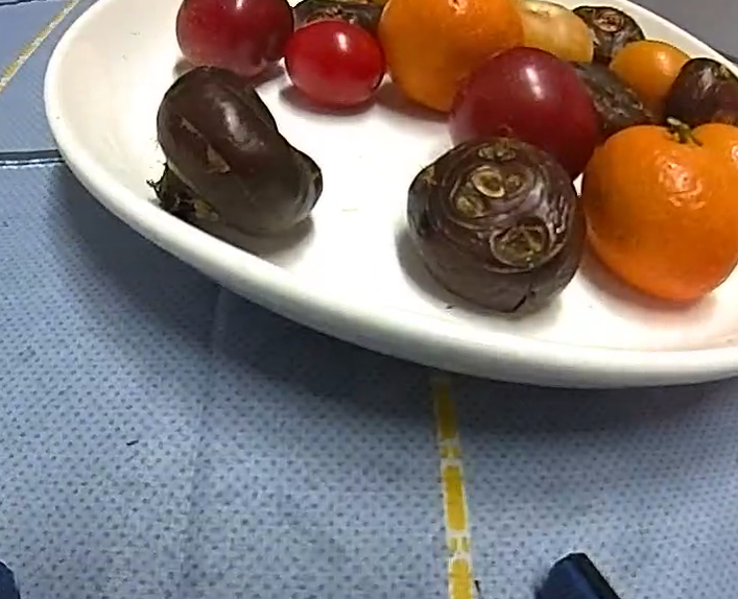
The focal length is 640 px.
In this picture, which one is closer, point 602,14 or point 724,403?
point 724,403

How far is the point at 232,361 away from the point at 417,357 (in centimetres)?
4.8

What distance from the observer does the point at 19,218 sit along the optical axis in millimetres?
168

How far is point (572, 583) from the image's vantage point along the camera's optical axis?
0.10 metres

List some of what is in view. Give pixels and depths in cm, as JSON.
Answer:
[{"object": "blue checked cloth", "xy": [184, 492], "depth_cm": 11.8}, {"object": "white plate", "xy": [123, 115], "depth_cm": 17.4}]

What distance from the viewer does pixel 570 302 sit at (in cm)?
15.2

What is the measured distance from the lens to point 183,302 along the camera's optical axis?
15.2cm

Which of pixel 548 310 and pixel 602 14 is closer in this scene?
pixel 548 310

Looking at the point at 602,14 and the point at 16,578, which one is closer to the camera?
the point at 16,578

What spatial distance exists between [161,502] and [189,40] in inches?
5.77

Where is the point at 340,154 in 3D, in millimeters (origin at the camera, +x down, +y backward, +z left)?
(-43, -186, 8)

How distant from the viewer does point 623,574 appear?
116 millimetres

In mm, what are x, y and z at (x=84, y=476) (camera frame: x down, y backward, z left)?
(35, -117, 57)

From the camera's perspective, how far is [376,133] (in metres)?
0.20

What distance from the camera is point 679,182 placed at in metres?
0.14

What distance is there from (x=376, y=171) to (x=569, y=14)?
10.7cm

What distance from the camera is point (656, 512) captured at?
127 millimetres

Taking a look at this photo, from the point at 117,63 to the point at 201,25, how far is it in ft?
0.10
